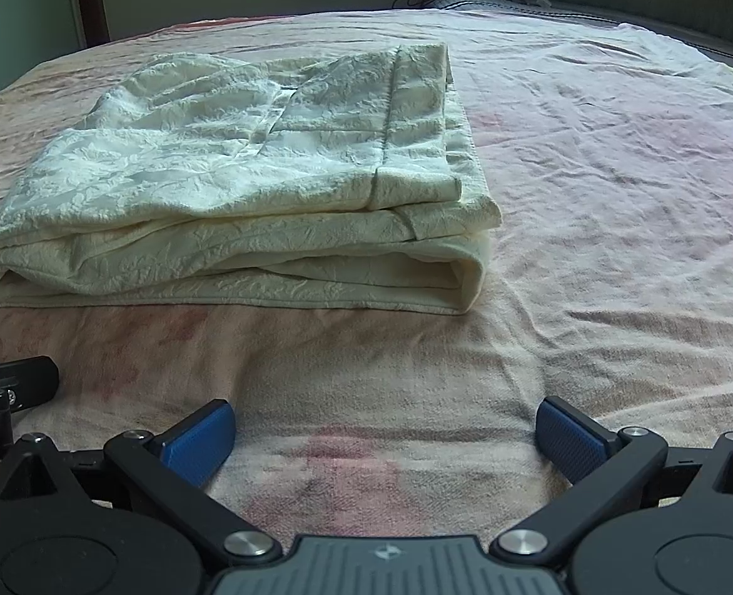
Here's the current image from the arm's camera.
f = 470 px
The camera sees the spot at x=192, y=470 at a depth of 9.9 cm.
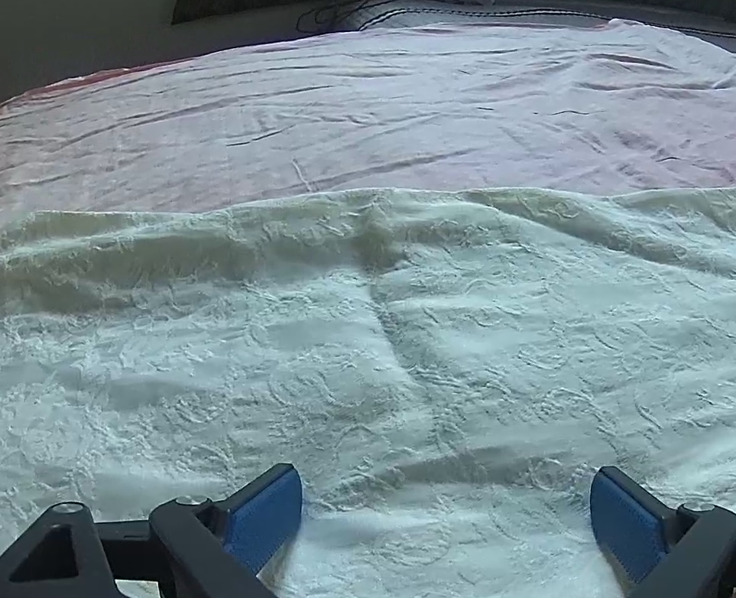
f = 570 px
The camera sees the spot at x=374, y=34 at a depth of 64.9 cm.
